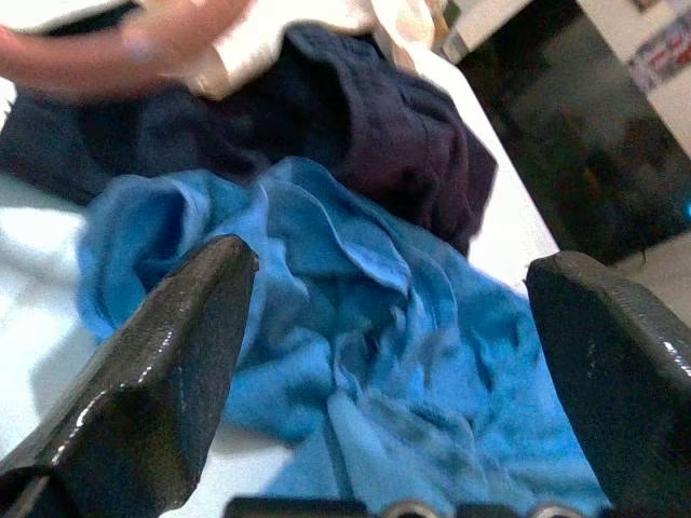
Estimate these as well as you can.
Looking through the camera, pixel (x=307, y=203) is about 18.2 cm away.
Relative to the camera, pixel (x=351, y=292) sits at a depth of 20.7 cm.
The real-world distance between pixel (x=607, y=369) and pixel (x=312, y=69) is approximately 20.1 cm.
